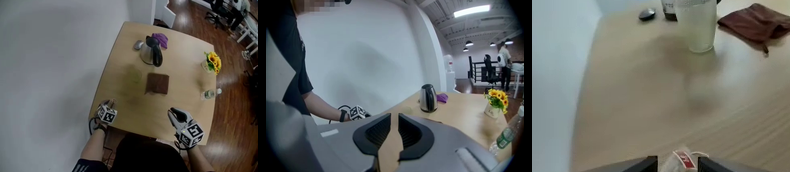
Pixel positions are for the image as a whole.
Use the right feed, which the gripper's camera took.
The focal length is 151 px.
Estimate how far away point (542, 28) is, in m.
0.241
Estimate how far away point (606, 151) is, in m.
0.186
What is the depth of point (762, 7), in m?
0.354
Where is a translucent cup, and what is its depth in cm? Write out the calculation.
Pixel: (695, 22)
Opposite edges: (679, 26), (716, 20)
Apparent span = √((716 − 679)² + (26 − 20)²) = 37 px
True span ≈ 6.8 cm
Depth = focal length × true span ÷ apparent span = 151 × 6.8 ÷ 37 = 27.8 cm
